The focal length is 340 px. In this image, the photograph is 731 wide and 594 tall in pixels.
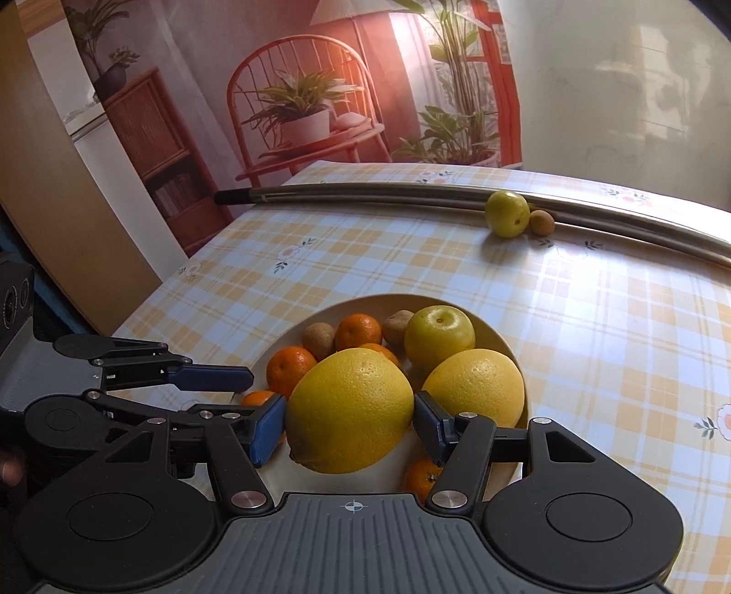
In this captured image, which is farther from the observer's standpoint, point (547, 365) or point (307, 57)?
point (307, 57)

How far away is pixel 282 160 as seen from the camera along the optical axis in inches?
36.32

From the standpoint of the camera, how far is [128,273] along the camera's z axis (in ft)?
3.437

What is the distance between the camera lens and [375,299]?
267 mm

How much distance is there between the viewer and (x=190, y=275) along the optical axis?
1.516 feet

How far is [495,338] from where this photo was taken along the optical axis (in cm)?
20.7

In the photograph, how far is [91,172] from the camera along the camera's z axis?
84.2cm

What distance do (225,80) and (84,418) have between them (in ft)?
3.120

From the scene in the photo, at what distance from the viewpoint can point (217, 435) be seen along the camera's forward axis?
0.081 meters

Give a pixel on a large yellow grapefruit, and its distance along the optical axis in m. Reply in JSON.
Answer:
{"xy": [350, 409], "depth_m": 0.121}

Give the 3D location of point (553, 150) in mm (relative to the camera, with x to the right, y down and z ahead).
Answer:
(809, -674, 1060)

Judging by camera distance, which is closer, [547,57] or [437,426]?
[437,426]

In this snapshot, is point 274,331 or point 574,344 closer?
point 574,344

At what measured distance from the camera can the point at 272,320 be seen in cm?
33.2

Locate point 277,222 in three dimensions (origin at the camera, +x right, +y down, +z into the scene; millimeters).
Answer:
(-109, -145, 491)

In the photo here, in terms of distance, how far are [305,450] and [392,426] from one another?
3.4 centimetres

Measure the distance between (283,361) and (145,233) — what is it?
1083 mm

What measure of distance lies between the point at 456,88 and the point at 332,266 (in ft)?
2.902
